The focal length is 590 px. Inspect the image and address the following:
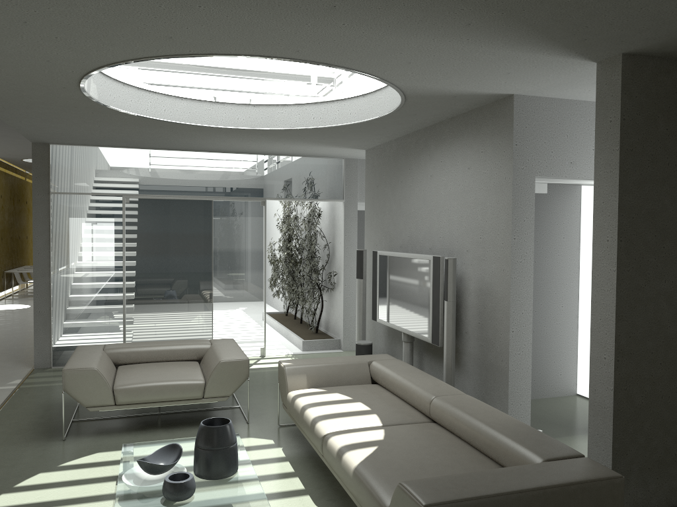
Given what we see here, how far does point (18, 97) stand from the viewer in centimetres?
458

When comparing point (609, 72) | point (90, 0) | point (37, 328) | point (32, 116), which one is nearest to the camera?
point (90, 0)

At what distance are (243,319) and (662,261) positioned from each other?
537 cm

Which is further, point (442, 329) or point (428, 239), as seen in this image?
point (428, 239)

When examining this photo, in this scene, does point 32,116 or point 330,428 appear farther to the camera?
point 32,116

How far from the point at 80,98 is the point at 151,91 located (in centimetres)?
84

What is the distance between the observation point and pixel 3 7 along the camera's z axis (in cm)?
274

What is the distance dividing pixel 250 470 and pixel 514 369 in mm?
2103

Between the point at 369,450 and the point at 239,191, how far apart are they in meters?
5.01

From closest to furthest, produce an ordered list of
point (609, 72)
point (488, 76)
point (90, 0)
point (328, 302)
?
1. point (90, 0)
2. point (609, 72)
3. point (488, 76)
4. point (328, 302)

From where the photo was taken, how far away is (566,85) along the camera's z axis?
4.08 m

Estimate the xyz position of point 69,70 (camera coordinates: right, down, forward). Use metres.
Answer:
(-1.75, -1.19, 3.80)

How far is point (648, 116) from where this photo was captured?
11.2ft

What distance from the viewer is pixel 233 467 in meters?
3.49

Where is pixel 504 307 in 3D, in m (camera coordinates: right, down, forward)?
(1.27, 0.42, 4.47)

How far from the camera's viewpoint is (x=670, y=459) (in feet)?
11.7

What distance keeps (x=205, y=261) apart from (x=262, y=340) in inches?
51.0

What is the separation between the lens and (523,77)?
3.89 meters

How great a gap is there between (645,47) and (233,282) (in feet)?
18.4

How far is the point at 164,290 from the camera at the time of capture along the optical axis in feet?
24.3

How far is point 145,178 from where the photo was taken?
734cm

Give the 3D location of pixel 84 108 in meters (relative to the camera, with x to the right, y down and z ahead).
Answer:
(-2.16, -1.23, 4.99)

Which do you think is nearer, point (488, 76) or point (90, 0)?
point (90, 0)
